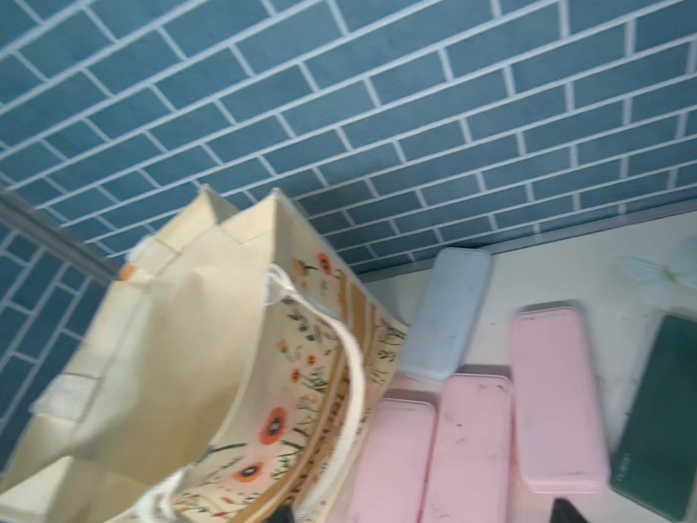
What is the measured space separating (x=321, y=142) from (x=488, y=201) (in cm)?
25.7

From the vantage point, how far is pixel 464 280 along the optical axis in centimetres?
57.7

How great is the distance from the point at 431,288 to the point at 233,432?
374mm

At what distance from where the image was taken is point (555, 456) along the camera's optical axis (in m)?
0.375

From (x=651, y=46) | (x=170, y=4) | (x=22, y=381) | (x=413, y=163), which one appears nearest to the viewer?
(x=651, y=46)

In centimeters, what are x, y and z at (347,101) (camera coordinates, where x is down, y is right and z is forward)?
(-18.6, 0.6, 51.4)

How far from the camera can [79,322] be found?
795mm

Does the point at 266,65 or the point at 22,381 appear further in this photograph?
the point at 22,381

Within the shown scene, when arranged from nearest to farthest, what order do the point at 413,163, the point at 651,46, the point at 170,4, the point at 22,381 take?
the point at 651,46, the point at 170,4, the point at 413,163, the point at 22,381

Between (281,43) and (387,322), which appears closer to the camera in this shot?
(281,43)

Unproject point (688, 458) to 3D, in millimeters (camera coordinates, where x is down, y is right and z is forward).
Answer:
(178, 331, 320)

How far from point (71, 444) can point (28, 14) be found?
16.61 inches

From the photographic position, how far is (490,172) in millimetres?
540

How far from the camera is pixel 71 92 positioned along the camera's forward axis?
0.567m

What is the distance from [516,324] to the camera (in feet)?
1.594

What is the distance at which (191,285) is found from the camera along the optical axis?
20.29 inches

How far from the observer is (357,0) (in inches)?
17.07

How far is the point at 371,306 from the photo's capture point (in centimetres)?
52.3

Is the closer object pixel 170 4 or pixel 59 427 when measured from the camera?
pixel 59 427

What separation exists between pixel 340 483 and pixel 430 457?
13.5 cm

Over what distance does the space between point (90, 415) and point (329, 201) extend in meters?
0.393

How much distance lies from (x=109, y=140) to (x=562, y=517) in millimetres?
688

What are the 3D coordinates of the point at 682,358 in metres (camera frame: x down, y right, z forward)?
(0.098, 0.367, 0.370)
